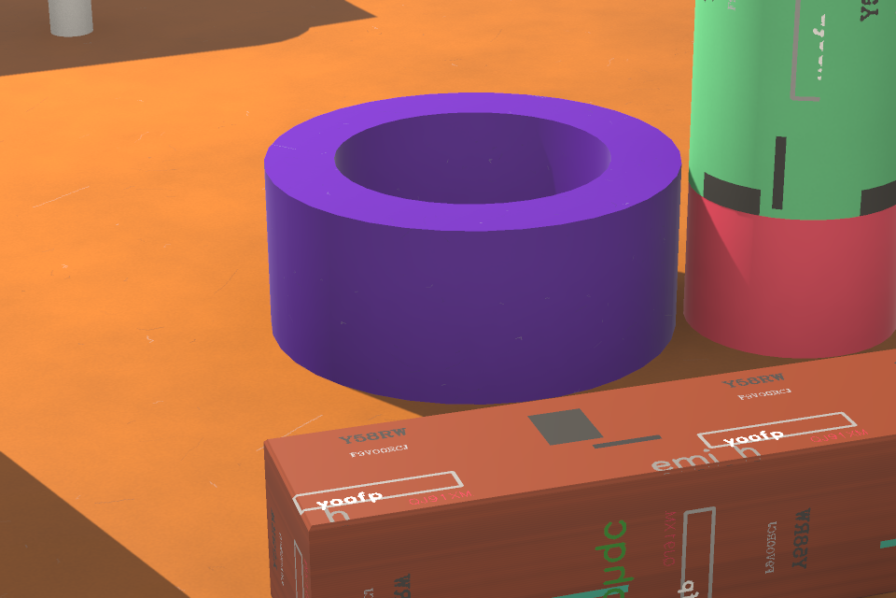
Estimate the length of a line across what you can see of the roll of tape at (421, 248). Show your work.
True span ≈ 11.1 cm
Endpoints: (268, 248), (678, 248)
Span in pixels = 678 − 268 = 410 px
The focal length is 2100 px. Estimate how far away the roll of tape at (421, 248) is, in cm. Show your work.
Distance = focal length × true span / span in pixels = 2100 × 11.1 / 410 = 56.9 cm
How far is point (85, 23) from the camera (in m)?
0.862
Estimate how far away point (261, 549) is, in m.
0.475
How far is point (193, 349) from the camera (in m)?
0.575
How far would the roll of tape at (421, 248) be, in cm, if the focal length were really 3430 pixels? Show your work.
Distance = focal length × true span / span in pixels = 3430 × 11.1 / 410 = 92.9 cm
